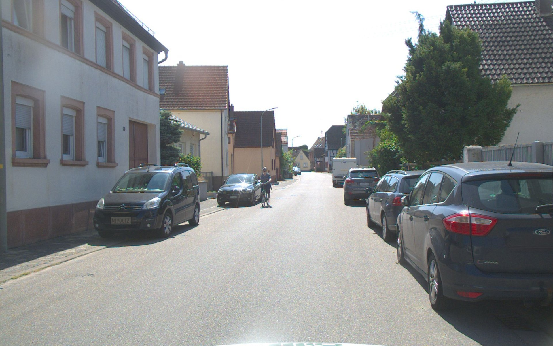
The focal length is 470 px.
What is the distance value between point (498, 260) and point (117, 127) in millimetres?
13265

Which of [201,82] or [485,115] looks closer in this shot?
[485,115]

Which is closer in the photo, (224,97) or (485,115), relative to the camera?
(485,115)

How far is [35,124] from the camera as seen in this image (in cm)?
1120

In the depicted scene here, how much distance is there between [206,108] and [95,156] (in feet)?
83.6

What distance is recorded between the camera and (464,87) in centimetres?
1658

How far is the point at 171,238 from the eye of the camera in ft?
38.2

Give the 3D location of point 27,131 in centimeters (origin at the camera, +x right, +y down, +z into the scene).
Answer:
(-604, -89, 1108)

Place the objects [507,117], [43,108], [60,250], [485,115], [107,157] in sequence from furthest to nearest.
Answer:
[507,117], [485,115], [107,157], [43,108], [60,250]

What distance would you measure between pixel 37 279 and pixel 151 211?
382cm

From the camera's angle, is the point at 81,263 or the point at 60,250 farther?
the point at 60,250

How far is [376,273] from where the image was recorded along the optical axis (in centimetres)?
707

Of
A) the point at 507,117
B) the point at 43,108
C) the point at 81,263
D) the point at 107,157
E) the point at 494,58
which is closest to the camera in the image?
the point at 81,263

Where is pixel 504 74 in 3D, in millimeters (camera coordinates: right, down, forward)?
(8524, -3486, 17751)

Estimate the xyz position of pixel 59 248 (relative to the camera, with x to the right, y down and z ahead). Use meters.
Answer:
(-4.84, 1.64, 10.13)

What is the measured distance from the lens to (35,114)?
11187mm

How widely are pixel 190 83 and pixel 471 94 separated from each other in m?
29.0

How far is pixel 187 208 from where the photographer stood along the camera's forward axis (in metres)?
13.2

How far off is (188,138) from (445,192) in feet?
88.9

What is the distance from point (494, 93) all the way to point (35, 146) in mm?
15124

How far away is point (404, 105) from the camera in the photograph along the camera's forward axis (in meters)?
19.8

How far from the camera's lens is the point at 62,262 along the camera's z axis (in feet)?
28.4

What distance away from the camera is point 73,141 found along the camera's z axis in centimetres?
1303
